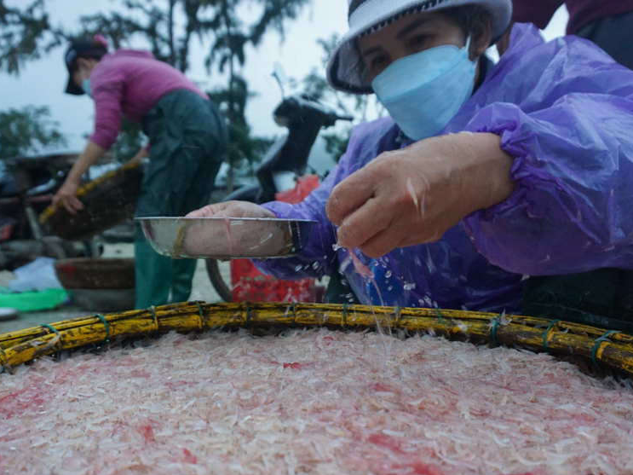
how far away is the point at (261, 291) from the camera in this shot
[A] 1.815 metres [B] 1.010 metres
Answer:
[A] 1.815 metres
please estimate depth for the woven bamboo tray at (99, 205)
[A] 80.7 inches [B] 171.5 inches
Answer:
[A] 80.7 inches
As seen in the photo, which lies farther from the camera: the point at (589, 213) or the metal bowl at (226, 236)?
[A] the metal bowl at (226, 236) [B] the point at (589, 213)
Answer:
[A] the metal bowl at (226, 236)
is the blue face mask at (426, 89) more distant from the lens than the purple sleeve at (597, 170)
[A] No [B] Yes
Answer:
[B] Yes
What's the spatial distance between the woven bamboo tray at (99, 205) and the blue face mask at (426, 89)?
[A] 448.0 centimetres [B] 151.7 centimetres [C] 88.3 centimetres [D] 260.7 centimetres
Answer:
[B] 151.7 centimetres
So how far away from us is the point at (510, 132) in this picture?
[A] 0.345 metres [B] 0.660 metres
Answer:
[B] 0.660 metres
